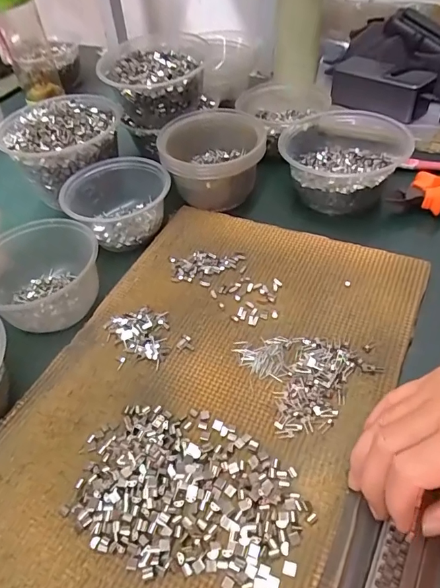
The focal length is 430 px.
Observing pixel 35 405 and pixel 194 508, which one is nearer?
pixel 194 508

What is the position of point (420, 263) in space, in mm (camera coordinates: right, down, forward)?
(185, -28, 399)

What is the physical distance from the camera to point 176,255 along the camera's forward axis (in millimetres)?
439

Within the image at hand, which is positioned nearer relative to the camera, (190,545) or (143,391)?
(190,545)

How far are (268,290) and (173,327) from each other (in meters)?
0.092

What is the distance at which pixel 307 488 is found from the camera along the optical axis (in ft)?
0.903

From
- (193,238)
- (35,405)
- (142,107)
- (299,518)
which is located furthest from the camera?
(142,107)

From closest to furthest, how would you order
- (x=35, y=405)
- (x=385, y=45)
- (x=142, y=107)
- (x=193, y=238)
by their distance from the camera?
(x=35, y=405) → (x=193, y=238) → (x=142, y=107) → (x=385, y=45)

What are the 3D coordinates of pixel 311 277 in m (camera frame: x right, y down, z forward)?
(0.086, -0.016, 0.403)

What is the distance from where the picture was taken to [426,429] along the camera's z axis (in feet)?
0.738

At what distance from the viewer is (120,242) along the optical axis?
451 mm

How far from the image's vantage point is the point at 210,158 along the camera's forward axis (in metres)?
0.522

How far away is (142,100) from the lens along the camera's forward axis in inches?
19.60

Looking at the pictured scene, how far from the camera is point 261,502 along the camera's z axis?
0.876 ft

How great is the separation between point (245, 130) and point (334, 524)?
405mm

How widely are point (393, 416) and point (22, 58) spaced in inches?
32.04

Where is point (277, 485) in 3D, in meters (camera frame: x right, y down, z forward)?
(0.038, 0.125, 0.276)

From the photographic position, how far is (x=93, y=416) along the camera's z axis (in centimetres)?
32.7

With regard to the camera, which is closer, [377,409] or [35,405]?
[377,409]

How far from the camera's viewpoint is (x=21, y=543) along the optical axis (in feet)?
0.870

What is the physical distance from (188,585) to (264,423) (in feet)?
0.368

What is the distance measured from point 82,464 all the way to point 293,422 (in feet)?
0.505

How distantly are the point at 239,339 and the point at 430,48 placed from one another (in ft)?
1.715
